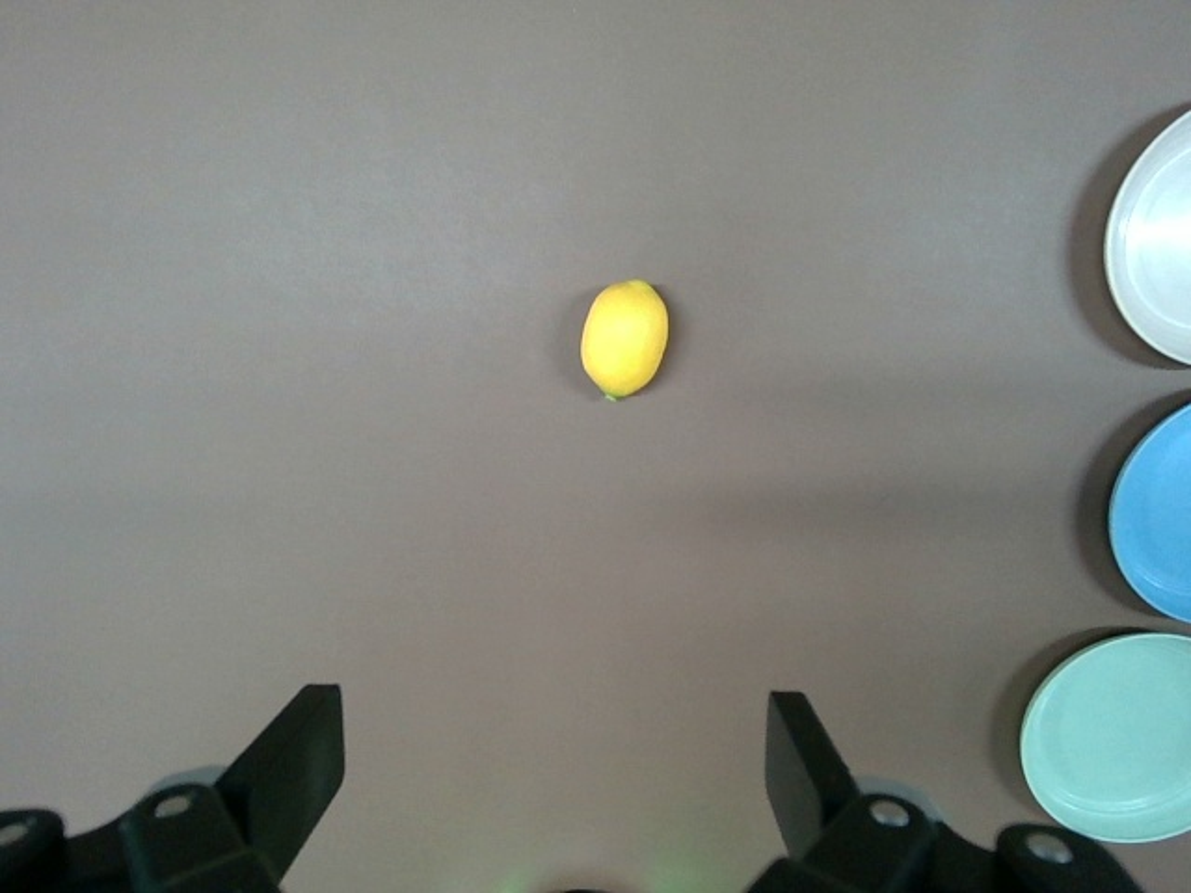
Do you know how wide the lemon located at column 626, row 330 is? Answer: 6.1 centimetres
